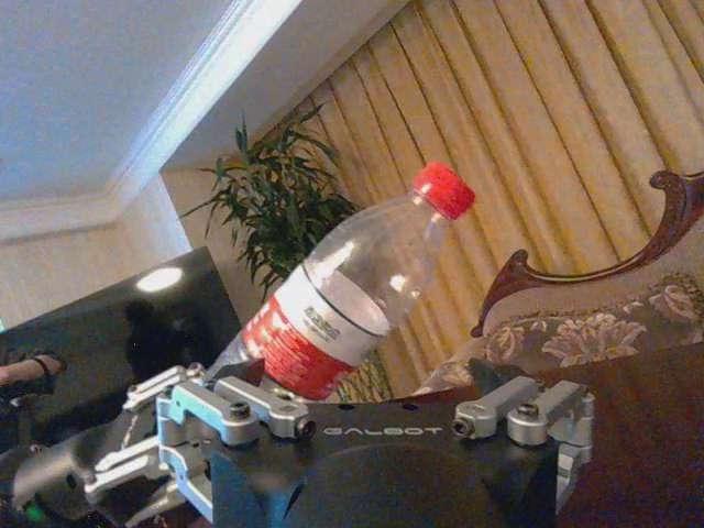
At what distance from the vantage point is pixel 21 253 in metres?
2.927

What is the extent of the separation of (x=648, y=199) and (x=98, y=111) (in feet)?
9.153

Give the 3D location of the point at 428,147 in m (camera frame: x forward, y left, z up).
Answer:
(2.475, -0.465, 0.685)

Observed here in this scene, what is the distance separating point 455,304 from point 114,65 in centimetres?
221.8

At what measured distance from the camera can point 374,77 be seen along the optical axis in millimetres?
2572

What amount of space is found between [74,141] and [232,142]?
3.073 feet

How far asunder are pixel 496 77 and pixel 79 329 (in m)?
2.610

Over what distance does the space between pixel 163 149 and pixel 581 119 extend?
2.364 m

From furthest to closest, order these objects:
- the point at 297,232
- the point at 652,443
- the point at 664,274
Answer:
the point at 297,232 → the point at 664,274 → the point at 652,443

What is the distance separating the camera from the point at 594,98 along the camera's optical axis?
1918mm

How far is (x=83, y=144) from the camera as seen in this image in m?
2.581

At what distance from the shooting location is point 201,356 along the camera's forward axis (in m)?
2.457

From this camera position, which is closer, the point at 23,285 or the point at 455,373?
the point at 455,373

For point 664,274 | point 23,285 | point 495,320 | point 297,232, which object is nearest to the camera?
point 664,274

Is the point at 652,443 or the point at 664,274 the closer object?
the point at 652,443

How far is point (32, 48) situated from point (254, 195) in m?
1.107

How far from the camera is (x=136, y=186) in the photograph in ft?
9.926

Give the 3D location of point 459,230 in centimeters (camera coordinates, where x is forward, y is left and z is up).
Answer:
(245.6, -63.7, 20.8)

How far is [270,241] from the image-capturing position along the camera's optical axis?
87.89 inches

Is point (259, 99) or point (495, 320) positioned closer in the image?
point (495, 320)

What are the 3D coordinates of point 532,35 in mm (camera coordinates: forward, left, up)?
(2017, -875, 1093)

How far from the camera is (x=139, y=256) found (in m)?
3.250

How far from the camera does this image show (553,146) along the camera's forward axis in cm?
206.8
